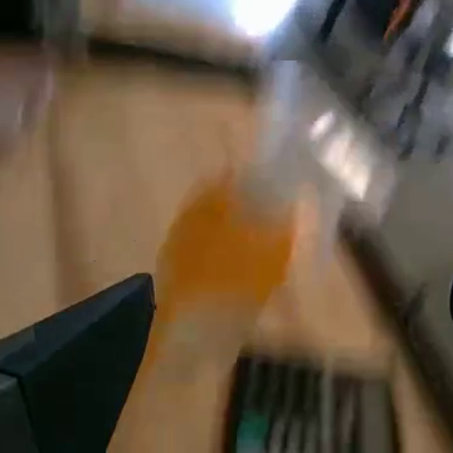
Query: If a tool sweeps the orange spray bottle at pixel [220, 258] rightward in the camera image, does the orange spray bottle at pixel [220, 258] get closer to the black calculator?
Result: Yes.
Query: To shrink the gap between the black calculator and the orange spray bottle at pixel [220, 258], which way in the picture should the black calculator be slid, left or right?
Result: Left.
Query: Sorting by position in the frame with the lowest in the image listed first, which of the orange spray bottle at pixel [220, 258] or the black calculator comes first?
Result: The black calculator.
